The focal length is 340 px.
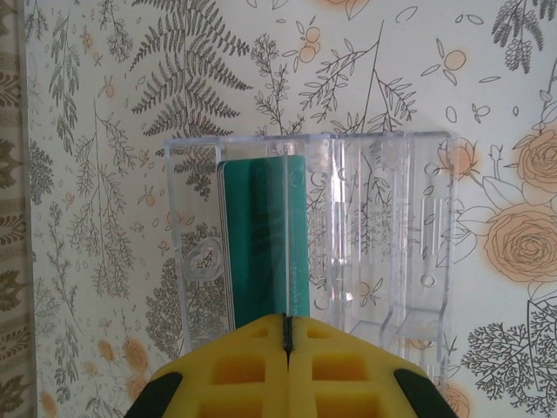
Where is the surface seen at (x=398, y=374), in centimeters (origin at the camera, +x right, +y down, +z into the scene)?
(2.1, 3.0, 6.1)

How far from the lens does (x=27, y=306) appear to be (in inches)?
15.44

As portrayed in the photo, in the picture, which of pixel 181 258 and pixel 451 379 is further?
pixel 181 258

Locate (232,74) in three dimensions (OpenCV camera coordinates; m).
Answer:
(-0.031, -0.086, 0.214)

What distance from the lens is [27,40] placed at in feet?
0.935

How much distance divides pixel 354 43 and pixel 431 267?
129mm

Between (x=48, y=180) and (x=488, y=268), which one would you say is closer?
(x=488, y=268)

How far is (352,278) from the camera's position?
8.12 inches

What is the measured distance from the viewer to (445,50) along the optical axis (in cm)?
16.6

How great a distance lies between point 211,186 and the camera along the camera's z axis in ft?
0.776

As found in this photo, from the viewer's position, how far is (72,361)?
0.344m

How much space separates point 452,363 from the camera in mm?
192

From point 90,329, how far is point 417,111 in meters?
0.338

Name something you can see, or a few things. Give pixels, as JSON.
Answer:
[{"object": "clear box", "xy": [383, 226]}]

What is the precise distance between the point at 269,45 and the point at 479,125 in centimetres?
12.4

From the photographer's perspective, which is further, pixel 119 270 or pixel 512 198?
pixel 119 270

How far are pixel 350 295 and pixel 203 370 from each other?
157 millimetres

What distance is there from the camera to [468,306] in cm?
18.3
